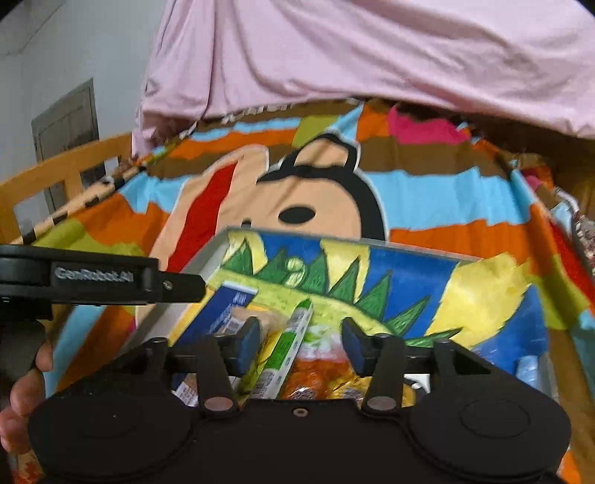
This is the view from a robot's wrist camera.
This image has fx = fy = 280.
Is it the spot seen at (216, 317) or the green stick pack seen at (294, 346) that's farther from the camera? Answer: The spot seen at (216, 317) sits farther back.
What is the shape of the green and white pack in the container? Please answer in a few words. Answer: Long and narrow, like a stick.
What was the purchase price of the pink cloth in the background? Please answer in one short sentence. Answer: The price of the pink cloth cannot be determined from the photo.
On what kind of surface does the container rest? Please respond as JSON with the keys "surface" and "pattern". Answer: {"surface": "fabric cover", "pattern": "multicoloured stripes with a cartoon figure"}
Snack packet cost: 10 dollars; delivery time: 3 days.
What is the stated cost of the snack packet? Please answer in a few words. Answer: 10 dollars.
